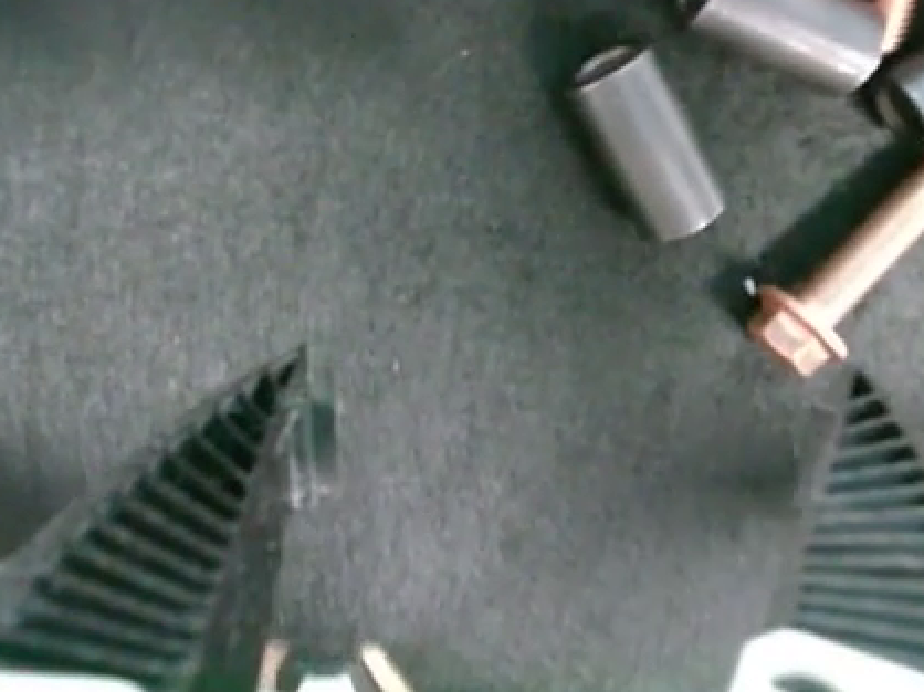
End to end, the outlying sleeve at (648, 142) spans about thirty-six millimetres.
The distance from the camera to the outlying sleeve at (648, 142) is one hundred seventy-five millimetres.
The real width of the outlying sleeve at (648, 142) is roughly sixteen millimetres.
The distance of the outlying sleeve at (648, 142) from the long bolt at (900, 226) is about fifty-three millimetres.
